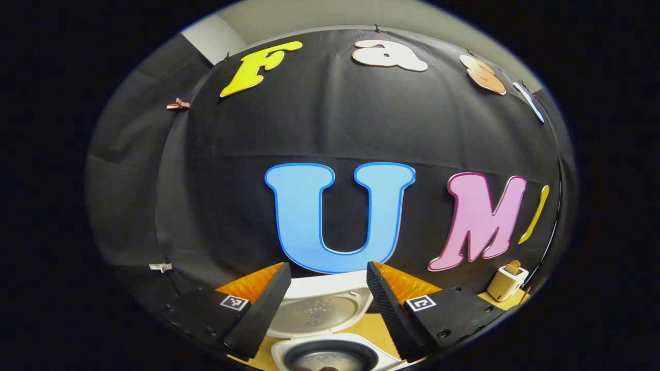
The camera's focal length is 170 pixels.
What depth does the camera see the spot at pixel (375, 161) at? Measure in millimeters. 336 millimeters, roughly.
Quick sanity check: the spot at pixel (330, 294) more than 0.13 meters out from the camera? Yep
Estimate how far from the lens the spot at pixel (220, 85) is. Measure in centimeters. 41.0 centimeters.
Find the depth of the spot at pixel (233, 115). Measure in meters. 0.390 meters.
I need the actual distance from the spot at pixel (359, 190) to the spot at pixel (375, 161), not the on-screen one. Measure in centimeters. About 7.8 centimeters.
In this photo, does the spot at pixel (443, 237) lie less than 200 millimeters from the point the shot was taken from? Nope
